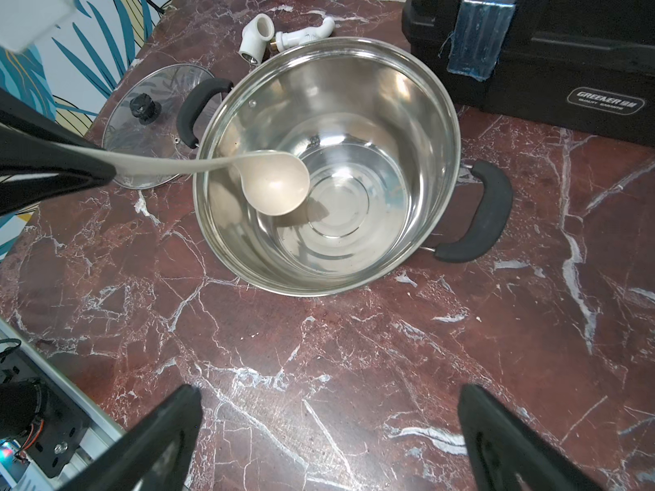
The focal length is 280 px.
Quick one: depth of the point at column 134, row 337 (centimeters)?
Answer:
38.7
Depth to the point at column 80, row 215, please. (Unit: centimeters)
Answer:
47.5
Is the point at column 177, row 87 farther from the camera than the point at column 208, row 292? (Y/N)
Answer:
Y
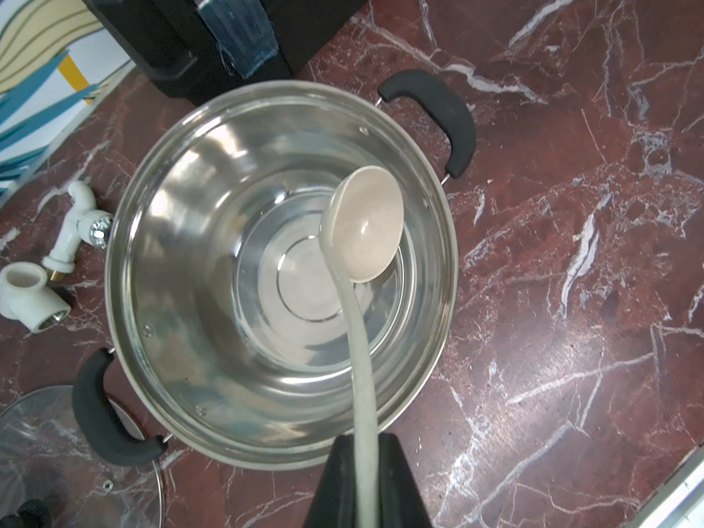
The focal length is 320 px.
Quick one: depth of the point at column 571, row 4 (centimeters)?
Answer:
33.8
Depth to the point at column 174, row 244, please. (Unit: centimeters)
Answer:
27.9
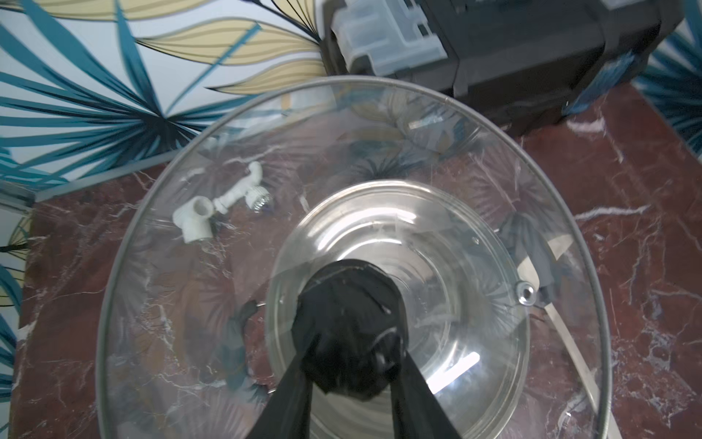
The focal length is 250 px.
Quick one: depth of the point at column 157, row 217 (centimeters)?
Answer:
13.9
Depth to the point at column 125, row 398, please. (Unit: centimeters)
Answer:
12.3
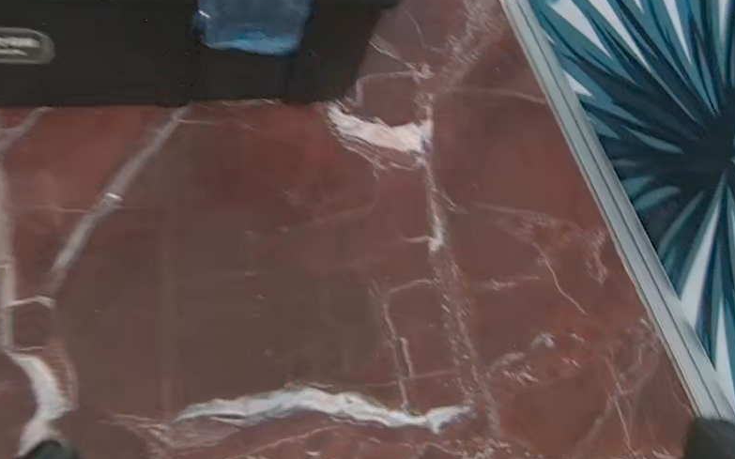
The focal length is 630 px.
Quick one: depth of the point at column 39, row 184 (centimeters)?
Answer:
31.7
Depth to the point at column 591, row 325, please. (Unit: centimeters)
Answer:
35.9
